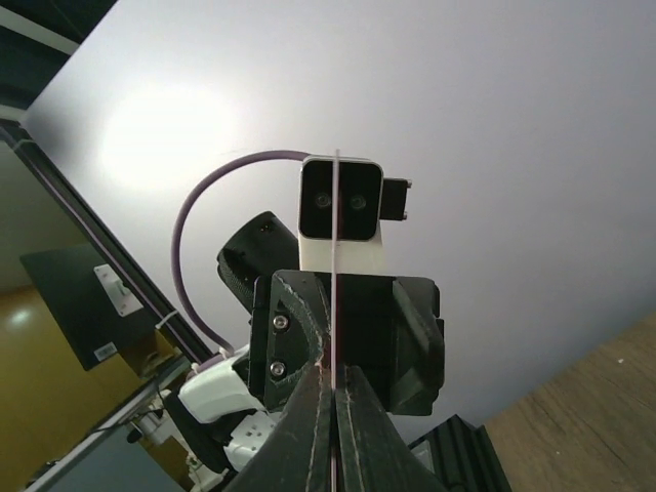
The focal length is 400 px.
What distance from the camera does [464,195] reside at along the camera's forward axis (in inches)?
25.47

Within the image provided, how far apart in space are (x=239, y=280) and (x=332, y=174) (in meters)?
0.123

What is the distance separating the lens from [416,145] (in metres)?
0.649

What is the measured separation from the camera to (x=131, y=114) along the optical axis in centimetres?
74.5

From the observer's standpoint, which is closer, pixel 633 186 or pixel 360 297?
pixel 360 297

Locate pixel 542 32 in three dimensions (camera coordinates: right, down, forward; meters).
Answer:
(0.327, -0.322, 0.596)

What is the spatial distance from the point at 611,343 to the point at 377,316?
21.59 inches

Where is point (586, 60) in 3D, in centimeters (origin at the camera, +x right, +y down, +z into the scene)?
(39.0, -27.6, 59.1)

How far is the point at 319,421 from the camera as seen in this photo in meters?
0.068

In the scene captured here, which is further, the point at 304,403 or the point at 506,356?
the point at 506,356

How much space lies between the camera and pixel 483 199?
2.108 ft

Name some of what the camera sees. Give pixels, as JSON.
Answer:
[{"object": "card", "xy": [334, 236]}]

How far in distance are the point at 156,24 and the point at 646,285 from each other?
931 millimetres

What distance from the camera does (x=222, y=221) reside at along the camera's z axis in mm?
741

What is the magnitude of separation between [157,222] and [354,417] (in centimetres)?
77.1

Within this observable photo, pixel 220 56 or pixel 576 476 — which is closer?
pixel 576 476

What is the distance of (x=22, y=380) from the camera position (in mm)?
2531

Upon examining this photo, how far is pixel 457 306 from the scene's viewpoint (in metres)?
0.673
